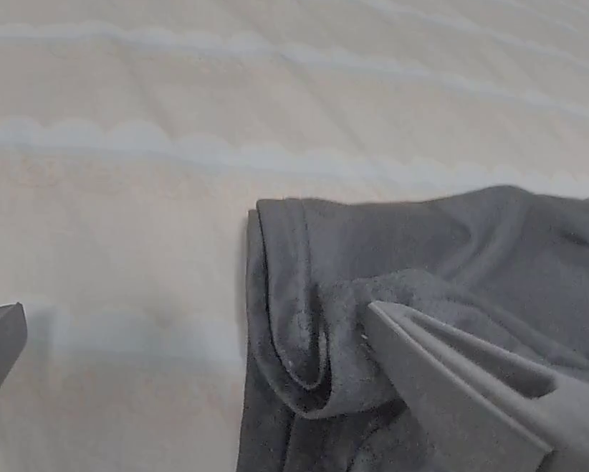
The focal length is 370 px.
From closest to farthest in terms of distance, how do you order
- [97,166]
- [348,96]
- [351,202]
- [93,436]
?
[93,436]
[97,166]
[351,202]
[348,96]

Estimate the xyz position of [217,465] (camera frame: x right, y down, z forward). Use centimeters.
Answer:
(-2.0, 7.3, 11.2)

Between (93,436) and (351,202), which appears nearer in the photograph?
(93,436)

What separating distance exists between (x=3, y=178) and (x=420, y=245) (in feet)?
0.56

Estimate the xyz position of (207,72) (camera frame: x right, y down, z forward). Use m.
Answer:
(-0.042, -0.083, 0.173)

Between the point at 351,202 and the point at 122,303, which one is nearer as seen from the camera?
the point at 122,303

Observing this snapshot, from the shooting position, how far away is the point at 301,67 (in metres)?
0.20

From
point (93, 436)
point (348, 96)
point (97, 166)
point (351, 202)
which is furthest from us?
point (348, 96)

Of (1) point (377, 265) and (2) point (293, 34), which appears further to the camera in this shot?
(2) point (293, 34)

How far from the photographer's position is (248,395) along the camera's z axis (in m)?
0.12

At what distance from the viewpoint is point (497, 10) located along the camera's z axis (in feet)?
1.06

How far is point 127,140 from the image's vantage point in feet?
0.47

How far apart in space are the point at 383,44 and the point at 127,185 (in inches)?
7.50

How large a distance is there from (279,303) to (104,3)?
198mm

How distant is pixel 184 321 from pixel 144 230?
36 millimetres

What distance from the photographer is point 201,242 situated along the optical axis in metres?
0.14

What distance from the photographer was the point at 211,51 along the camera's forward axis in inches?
7.10

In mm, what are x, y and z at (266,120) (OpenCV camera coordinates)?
(-12, -54, 172)

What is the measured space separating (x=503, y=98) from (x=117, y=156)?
0.26m

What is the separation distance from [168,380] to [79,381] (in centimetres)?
2.8

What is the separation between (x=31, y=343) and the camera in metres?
0.10

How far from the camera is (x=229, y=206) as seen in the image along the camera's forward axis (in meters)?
0.15

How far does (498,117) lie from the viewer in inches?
9.19
